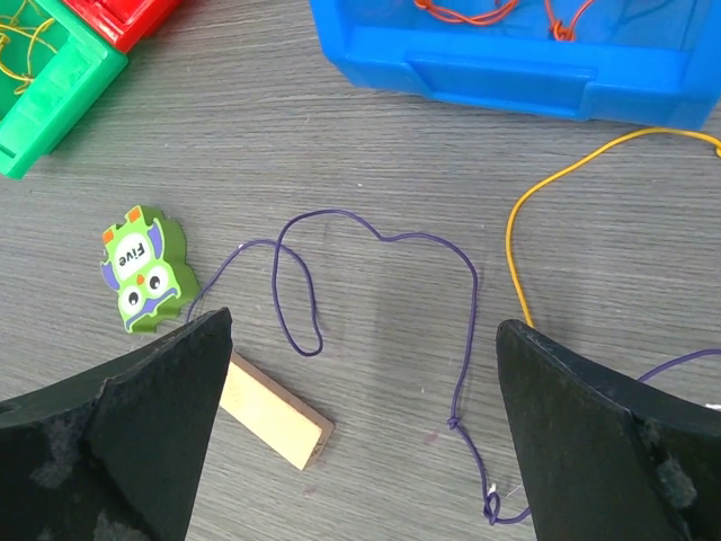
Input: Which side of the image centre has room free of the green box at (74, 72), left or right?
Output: Right
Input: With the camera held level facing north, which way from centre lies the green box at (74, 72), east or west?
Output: West
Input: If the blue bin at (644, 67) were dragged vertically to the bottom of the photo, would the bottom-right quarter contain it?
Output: Yes
